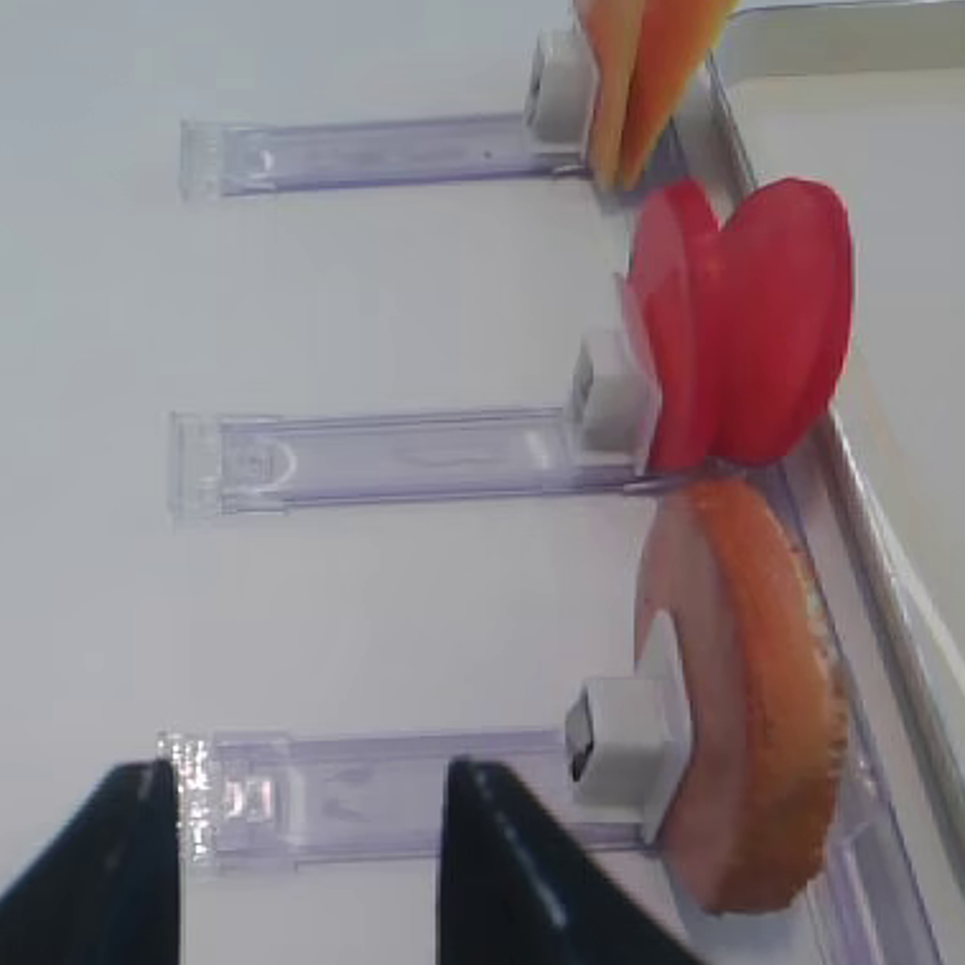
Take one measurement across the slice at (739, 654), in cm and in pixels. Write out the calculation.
Physical size ≈ 9.0 cm
Endpoints: (720, 483), (768, 910)
Size in pixels = sqrt((768 - 720)^2 + (910 - 483)^2) = 430 px
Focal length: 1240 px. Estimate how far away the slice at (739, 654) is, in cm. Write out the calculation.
Depth = focal length * physical size / size in pixels = 1240 * 9.0 / 430 = 26.0 cm
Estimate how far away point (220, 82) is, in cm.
51.4
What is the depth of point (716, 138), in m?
0.467
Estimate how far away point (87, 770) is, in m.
0.335
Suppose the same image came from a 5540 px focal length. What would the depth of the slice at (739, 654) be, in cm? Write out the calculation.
Depth = focal length * physical size / size in pixels = 5540 * 9.0 / 430 = 116.0 cm
